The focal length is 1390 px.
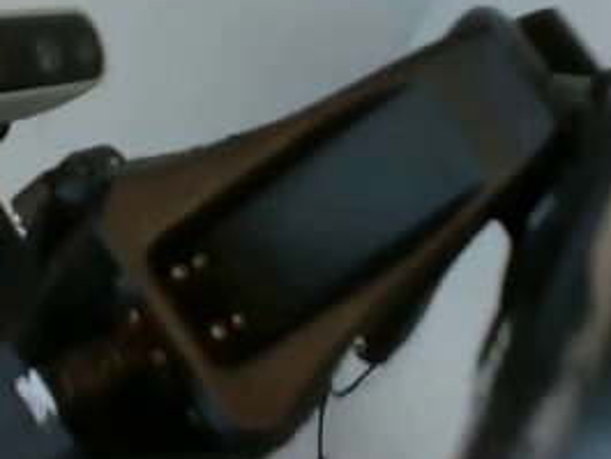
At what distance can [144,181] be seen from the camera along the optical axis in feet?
0.76

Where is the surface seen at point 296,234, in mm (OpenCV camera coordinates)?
(-2, 1, 233)

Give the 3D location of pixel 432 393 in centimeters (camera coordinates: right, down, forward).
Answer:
(8.6, 11.2, 96.8)

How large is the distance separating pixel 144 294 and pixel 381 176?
4.4cm

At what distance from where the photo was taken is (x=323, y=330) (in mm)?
231

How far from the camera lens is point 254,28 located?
4.419ft

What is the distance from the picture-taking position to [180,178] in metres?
0.23

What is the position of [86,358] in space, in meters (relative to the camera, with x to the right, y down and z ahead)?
(-0.037, 0.022, 0.234)

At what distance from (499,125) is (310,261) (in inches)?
1.48

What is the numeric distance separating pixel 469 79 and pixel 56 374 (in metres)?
0.08

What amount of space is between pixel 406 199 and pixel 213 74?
1.12 metres

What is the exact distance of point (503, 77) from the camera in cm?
23.1

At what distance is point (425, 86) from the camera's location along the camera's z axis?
0.23 meters

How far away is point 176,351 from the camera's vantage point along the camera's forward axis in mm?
230

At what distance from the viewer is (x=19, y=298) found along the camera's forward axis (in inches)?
9.59

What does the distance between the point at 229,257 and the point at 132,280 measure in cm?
1.7

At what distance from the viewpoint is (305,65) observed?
4.509 ft

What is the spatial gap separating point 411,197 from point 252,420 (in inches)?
1.77
